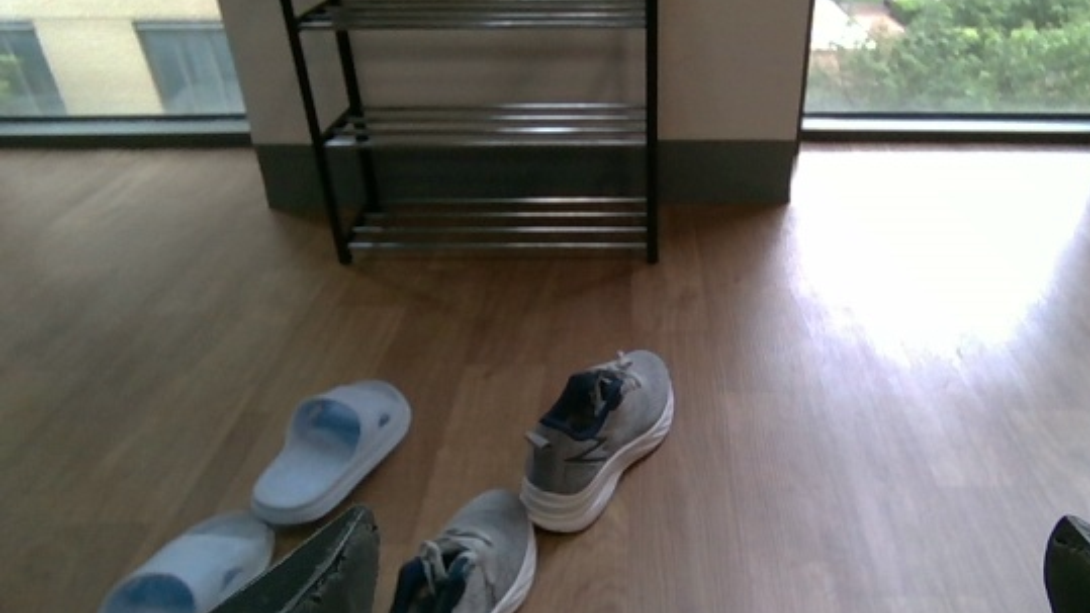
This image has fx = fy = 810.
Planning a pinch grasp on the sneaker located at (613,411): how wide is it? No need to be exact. Approx. 4 inches.
